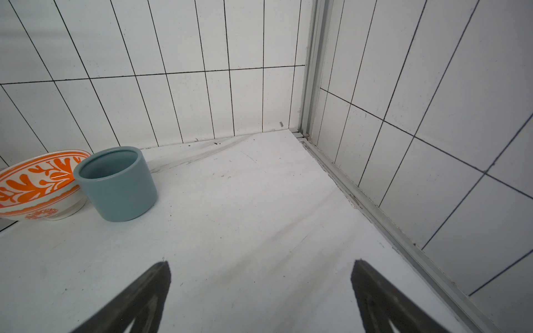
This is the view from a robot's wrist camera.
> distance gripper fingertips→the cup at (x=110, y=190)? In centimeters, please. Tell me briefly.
22.0 cm.
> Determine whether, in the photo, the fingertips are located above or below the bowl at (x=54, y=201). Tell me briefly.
In the photo, the fingertips are below the bowl at (x=54, y=201).
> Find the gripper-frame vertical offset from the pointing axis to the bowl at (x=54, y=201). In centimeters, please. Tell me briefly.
Move the gripper 4.9 cm down.
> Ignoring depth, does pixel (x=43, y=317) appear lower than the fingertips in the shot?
Yes.
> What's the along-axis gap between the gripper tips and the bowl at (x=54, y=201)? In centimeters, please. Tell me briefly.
I'd say 11.9 cm.
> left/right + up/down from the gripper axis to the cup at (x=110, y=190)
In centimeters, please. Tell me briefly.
Move 17.9 cm left and 3.5 cm down.
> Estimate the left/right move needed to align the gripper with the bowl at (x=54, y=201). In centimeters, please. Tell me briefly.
Close to 24.9 cm left.
